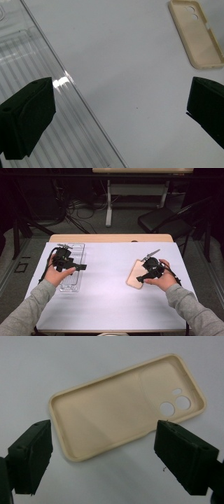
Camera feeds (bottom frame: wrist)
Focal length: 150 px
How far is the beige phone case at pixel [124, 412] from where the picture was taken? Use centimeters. 17.7 cm
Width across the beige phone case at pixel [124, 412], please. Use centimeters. 8.1 cm
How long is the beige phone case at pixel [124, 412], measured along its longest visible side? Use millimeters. 171 mm
